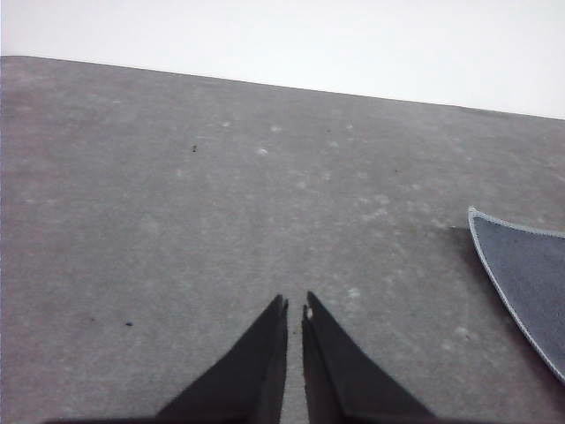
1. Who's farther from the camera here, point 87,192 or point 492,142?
Point 492,142.
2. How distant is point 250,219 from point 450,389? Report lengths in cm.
Roughly 20.3 cm.
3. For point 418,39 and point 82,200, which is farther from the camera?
Point 418,39.
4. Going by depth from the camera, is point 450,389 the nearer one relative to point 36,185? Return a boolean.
True
